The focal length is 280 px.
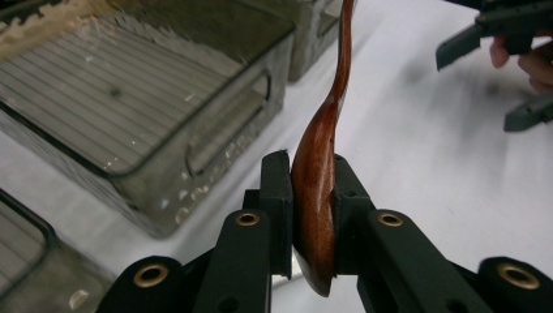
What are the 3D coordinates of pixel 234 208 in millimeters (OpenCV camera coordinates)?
(-29, 35, 193)

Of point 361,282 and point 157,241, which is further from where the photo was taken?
point 157,241

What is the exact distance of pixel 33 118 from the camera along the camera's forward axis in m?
0.224

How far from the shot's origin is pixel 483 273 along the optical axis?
5.6 centimetres

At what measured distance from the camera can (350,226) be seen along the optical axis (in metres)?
0.076

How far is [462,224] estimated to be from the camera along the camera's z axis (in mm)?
199

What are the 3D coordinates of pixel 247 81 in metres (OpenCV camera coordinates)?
(-0.018, -0.045, 0.170)

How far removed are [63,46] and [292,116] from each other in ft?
0.788

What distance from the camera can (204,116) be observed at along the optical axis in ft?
0.477

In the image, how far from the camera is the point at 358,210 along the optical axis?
3.02 inches

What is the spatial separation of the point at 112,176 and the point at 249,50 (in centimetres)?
15.9

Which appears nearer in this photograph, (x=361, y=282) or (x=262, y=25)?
(x=361, y=282)

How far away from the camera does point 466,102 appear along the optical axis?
27.8cm

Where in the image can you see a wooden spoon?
[320,176]

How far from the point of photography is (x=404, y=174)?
221 mm

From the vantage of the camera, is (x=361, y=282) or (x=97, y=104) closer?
(x=361, y=282)

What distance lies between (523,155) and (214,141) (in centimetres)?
26.0

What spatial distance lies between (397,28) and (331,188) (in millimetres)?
345
